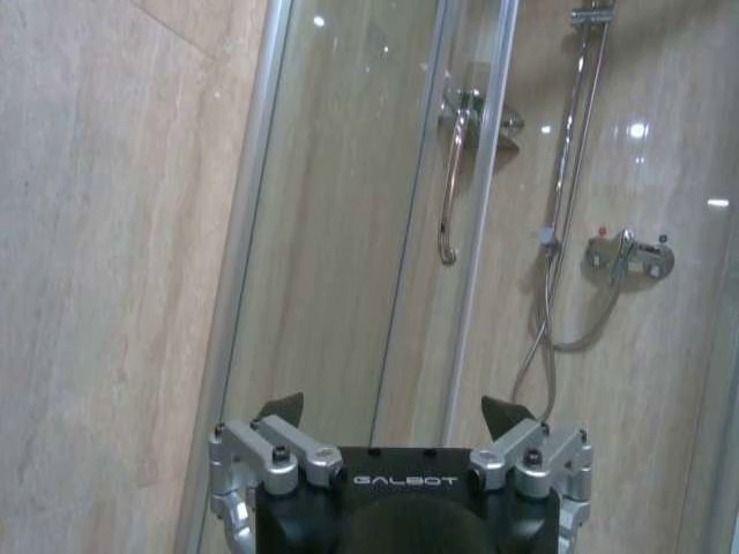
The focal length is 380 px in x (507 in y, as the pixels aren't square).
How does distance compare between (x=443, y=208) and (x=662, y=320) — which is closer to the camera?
(x=443, y=208)

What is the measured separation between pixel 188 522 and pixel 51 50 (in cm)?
58.8

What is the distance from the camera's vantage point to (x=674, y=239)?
968mm

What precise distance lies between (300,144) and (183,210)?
21.7 centimetres

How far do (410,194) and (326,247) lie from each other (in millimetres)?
161

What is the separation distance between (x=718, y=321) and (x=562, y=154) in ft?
1.644

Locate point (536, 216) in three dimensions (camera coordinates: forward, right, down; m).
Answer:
(1.156, 0.494, -0.150)

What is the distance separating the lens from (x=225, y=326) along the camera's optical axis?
0.689 m

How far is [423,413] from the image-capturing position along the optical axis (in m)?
0.476

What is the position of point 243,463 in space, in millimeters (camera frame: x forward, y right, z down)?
(150, -53, 55)

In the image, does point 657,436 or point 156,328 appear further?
point 657,436

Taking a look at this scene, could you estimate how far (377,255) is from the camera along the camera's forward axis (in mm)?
529

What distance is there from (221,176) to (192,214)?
73mm

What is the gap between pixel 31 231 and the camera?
0.487m

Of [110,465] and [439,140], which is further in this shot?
[110,465]

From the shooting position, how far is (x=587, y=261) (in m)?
1.064

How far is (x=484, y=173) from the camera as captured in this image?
1.580 feet

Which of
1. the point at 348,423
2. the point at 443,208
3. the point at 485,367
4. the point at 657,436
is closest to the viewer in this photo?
the point at 443,208

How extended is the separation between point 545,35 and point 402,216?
101.0 centimetres

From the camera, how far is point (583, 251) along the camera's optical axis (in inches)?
42.26

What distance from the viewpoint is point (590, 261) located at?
1.057 meters

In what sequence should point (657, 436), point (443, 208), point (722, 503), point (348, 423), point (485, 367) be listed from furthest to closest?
point (485, 367) → point (657, 436) → point (722, 503) → point (348, 423) → point (443, 208)

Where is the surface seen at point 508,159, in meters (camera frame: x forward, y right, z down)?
(1.229, 0.434, -0.298)
